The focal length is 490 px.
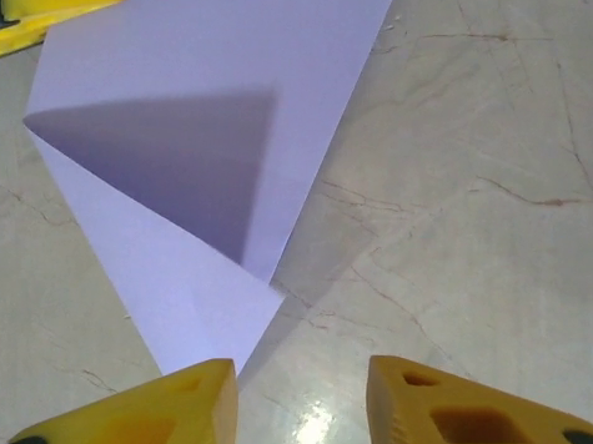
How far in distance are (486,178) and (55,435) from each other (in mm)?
134

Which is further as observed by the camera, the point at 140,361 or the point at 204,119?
the point at 140,361

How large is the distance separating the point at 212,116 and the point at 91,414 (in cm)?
10.1

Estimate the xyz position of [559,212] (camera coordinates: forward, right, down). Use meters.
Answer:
(0.146, 0.078, -0.003)

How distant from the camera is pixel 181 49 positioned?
14.7cm

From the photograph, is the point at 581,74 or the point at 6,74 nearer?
the point at 581,74

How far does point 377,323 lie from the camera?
17.0 cm

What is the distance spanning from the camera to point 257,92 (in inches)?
6.00

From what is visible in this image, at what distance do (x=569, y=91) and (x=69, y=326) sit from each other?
22.9 cm

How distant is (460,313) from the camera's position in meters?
0.16

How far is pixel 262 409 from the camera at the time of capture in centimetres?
19.0

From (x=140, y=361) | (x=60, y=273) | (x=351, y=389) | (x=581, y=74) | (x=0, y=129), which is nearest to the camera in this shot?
(x=581, y=74)

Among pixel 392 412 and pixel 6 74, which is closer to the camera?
pixel 392 412

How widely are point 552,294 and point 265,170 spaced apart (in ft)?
0.31

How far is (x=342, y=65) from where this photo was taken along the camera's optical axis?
0.15m

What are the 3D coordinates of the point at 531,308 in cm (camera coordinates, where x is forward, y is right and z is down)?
(14.9, 7.1, 2.6)

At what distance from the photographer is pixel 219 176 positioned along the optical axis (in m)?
0.15

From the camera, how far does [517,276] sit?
0.495 ft

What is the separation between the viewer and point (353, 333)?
0.570ft

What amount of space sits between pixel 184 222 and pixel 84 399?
128 mm

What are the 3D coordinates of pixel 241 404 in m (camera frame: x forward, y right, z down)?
(0.194, -0.021, 0.071)

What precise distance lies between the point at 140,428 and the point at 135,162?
96mm

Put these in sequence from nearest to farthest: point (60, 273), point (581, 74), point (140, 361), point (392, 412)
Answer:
1. point (392, 412)
2. point (581, 74)
3. point (140, 361)
4. point (60, 273)
